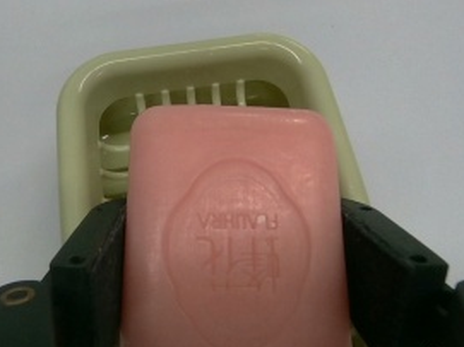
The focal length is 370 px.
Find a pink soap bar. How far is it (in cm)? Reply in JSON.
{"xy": [235, 323], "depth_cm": 7.5}
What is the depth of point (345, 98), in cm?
15.0
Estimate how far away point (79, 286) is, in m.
0.067
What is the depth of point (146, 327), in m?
0.076
